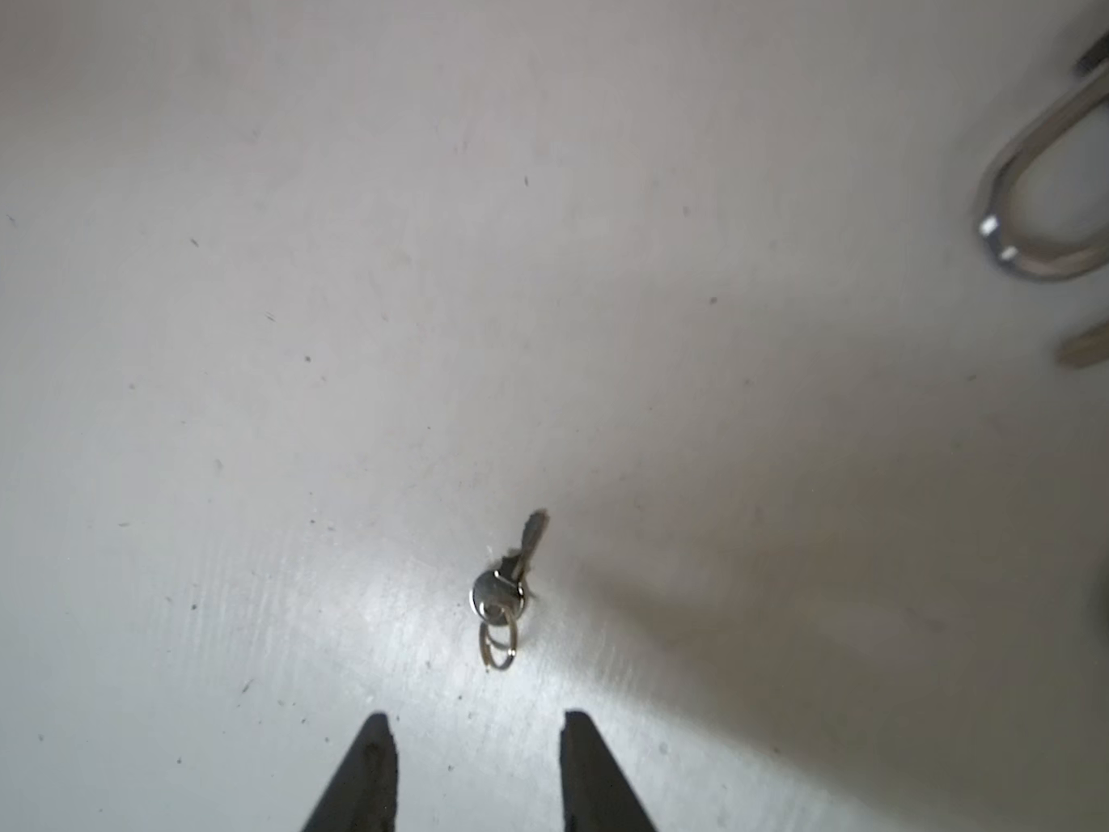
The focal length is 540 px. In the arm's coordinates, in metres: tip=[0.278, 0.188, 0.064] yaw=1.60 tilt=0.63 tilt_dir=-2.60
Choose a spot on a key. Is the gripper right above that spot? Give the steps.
Key: pixel (1076, 356)
Going straight down, the gripper lands at: (534, 657)
Error right in the picture: about 0.106 m
Error up in the picture: about 0.063 m
Picture right, in the arm's axes = (cos(yaw), sin(yaw)) = (cos(1.60), sin(1.60)) = (-0.029, 1.000)
Picture up, in the arm's axes = (-sin(yaw), cos(yaw)) = (-1.000, -0.029)
Move = error right * picture right + error up * picture up = 0.106 * (-0.029, 1.000) + 0.063 * (-1.000, -0.029) = (-0.066, 0.104) m
New position = tip + move = (0.278, 0.188) + (-0.066, 0.104) = (0.212, 0.292) m
Distance to move = sqrt((-0.066)^2 + 0.104^2) = 0.123 m
Lined up (within 0.02 m)? 0.123 >= 0.02, so no
